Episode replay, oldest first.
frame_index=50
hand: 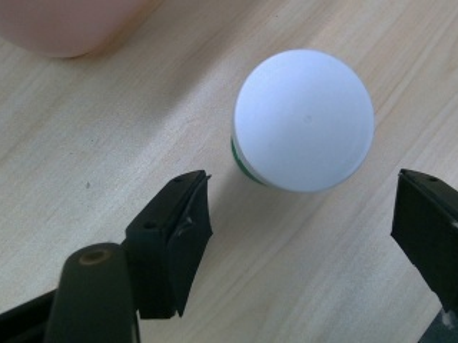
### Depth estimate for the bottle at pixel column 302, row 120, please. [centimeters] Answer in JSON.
{"estimate_cm": 8.5}

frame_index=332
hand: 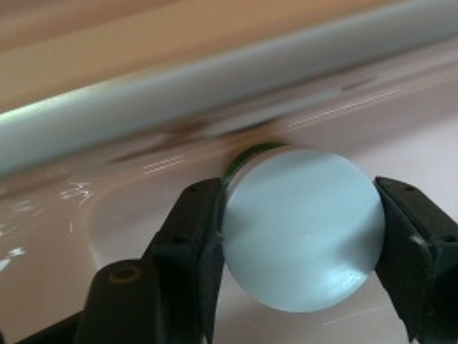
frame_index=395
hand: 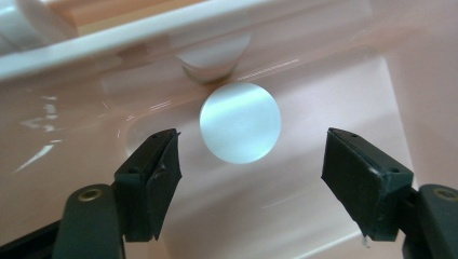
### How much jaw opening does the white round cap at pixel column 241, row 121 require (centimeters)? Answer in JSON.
{"estimate_cm": 3.9}

